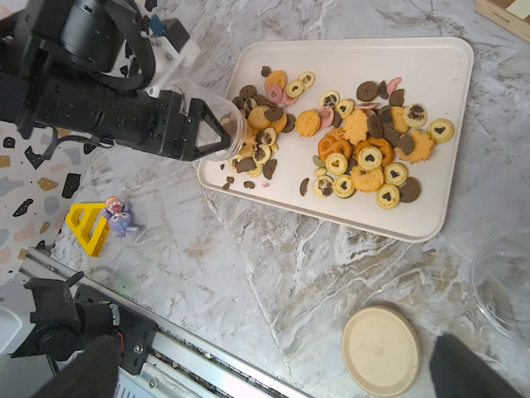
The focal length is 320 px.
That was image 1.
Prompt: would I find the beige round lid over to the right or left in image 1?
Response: right

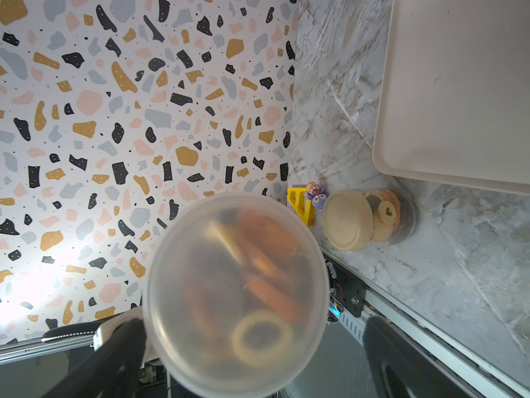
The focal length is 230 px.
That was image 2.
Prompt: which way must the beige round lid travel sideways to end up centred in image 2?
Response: left

